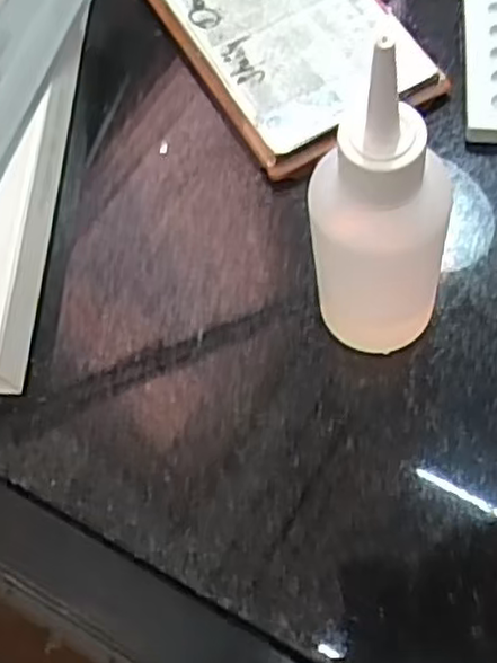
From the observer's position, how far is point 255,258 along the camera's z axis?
342mm

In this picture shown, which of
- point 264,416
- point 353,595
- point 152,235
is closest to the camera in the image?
point 353,595

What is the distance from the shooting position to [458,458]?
11.67 inches

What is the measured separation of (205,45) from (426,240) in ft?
0.616

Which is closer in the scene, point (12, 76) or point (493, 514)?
point (493, 514)

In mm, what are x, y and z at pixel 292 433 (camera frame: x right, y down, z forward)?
(18, 41, 308)

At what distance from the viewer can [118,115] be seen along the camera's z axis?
40.1cm

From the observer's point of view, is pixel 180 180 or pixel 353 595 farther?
pixel 180 180

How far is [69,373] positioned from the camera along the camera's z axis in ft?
1.102

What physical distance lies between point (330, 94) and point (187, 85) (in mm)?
75

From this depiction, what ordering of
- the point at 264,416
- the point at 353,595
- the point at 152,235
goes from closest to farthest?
the point at 353,595, the point at 264,416, the point at 152,235

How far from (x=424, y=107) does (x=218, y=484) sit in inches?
7.76

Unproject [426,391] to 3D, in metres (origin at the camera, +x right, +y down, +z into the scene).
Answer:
(0.072, 0.024, 0.307)

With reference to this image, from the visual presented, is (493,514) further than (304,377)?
No

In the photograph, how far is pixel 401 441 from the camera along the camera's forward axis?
302 mm

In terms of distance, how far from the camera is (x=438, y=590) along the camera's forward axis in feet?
0.912

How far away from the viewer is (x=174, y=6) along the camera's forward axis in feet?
1.293

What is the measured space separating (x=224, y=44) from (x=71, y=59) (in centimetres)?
7.1

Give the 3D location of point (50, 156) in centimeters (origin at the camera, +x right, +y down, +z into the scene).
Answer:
(-8.5, -7.6, 36.0)

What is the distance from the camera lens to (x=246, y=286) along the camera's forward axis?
1.111 ft

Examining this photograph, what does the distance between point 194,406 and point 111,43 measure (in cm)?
21.1

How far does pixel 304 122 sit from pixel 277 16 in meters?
0.063

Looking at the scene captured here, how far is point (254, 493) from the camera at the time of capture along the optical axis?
0.301m
